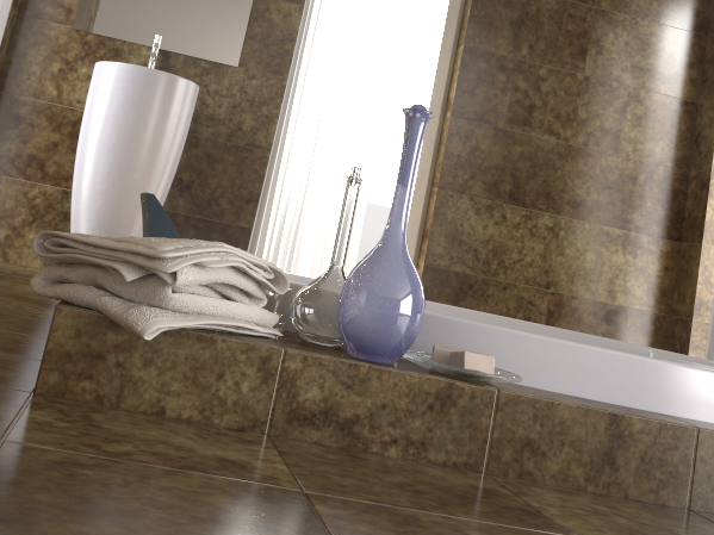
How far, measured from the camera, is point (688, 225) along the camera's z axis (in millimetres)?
5139

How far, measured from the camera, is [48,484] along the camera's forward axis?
1.03 m

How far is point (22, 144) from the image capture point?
4535 mm

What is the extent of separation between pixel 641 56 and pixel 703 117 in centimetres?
43

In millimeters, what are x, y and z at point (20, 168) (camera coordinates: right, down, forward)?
(-1480, -433, 4538)

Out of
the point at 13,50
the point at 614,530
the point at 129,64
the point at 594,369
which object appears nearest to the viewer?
the point at 614,530

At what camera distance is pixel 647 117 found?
202 inches

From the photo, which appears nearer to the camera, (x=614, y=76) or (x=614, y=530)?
(x=614, y=530)

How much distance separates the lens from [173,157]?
435 centimetres

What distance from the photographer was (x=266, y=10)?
186 inches

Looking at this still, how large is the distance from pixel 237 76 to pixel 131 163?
77 centimetres

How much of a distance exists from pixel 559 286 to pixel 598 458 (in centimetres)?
345

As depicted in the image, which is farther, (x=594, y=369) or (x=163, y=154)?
(x=163, y=154)

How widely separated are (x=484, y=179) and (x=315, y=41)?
1.05 metres

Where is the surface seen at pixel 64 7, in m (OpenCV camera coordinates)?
(-1.33, -1.16, 4.54)

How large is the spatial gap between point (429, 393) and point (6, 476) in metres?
0.73

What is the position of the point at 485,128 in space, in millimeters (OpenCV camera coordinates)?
(624, -670, 4967)

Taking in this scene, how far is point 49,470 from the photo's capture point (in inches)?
42.8

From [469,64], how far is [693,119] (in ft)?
3.96

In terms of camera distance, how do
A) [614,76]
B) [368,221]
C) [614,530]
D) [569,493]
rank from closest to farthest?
[614,530] → [569,493] → [614,76] → [368,221]

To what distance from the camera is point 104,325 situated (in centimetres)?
151

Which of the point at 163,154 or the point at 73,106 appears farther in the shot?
the point at 73,106

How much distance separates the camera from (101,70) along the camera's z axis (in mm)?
4249
